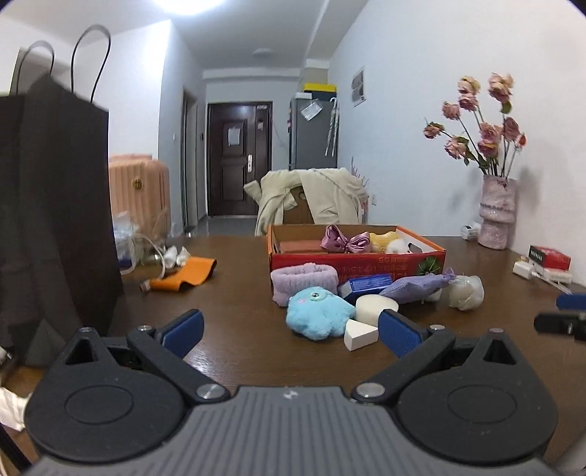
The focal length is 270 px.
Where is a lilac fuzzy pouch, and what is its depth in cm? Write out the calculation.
Position in the image: (292, 280)
Edge pixels: (274, 289), (337, 277)
Apparent size = √((337 − 274)² + (289 − 277)²) = 64 px
Real size ≈ 9.7 cm
Distance = focal length × real size ÷ apparent size = 270 × 9.7 ÷ 64 = 40.9 cm
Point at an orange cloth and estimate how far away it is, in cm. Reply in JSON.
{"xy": [196, 271], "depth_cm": 49.7}
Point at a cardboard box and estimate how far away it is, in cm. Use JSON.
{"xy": [348, 266], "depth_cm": 44.0}
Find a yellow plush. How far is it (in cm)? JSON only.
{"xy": [379, 242], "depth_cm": 60.9}
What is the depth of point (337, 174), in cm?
130.4
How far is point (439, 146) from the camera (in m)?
1.142
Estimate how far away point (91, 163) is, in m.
0.305
